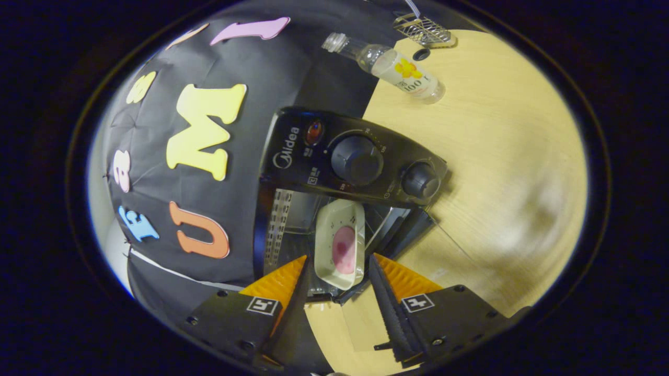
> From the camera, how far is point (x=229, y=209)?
Approx. 20.9 in
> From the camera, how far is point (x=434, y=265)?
Approx. 6.2 in
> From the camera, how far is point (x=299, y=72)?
Approx. 14.4 in
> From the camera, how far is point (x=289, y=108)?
Approx. 3.4 in
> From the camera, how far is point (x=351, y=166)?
Approx. 4.1 in
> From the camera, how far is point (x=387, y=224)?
Approx. 8.4 in
